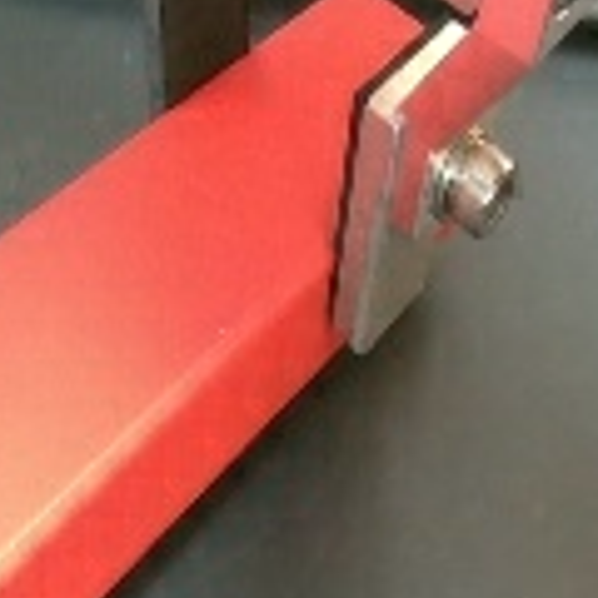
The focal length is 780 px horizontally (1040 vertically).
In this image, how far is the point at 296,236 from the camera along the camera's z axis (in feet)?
0.477

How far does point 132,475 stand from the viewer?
122mm

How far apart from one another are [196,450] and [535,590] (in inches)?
2.54

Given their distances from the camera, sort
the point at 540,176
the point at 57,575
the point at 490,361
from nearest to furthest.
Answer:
the point at 57,575 → the point at 490,361 → the point at 540,176

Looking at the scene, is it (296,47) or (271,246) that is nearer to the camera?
(271,246)

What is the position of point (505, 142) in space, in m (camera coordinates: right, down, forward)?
(0.053, -0.030, 0.211)

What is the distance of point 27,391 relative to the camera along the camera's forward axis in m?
0.123

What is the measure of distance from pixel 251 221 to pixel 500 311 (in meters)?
0.064

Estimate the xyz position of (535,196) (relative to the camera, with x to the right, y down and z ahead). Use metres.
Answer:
(0.058, -0.019, 0.200)

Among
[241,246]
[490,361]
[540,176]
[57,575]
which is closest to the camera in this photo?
[57,575]

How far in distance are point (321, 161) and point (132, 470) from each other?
62 millimetres

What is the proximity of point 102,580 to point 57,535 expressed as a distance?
18 mm

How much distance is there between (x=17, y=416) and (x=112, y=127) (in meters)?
0.095

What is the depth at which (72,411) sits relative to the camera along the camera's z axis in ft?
0.399

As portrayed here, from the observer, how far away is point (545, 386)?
16.9cm

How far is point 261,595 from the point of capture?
0.138 meters

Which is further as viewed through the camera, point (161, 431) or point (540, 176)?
point (540, 176)

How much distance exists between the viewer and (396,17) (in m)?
0.185

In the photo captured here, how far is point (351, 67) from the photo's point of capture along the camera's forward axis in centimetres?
17.4

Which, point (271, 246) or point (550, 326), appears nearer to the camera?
point (271, 246)

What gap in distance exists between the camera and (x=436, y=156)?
0.128 m

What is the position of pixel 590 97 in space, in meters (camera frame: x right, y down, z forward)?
(0.079, -0.041, 0.224)

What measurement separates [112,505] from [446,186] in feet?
0.216
